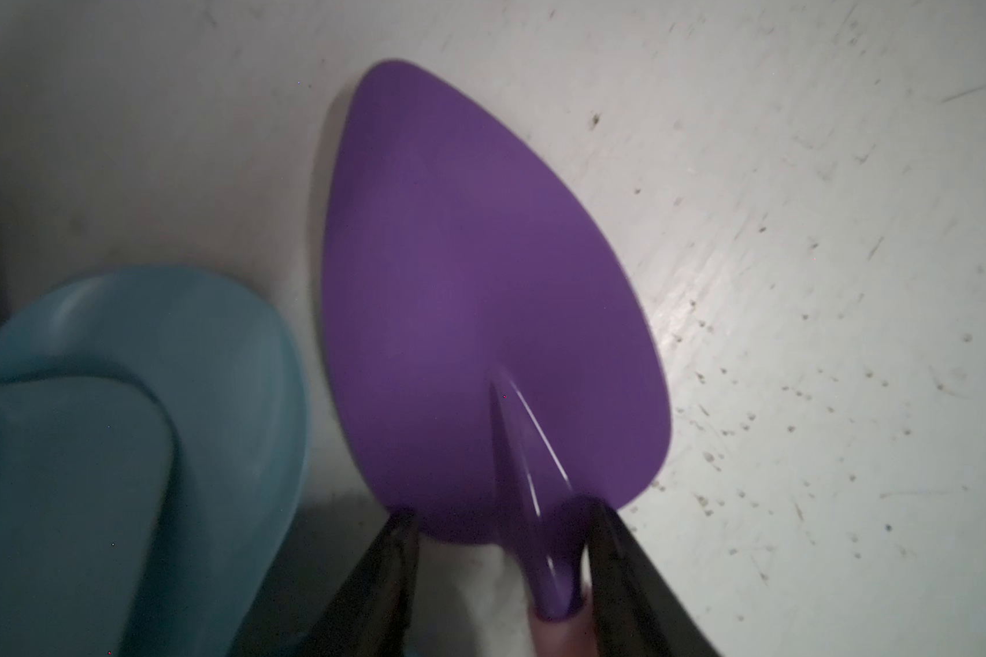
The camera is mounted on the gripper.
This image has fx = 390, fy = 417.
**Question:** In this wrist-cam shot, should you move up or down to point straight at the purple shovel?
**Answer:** up

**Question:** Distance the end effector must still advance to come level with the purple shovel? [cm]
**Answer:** 0.7

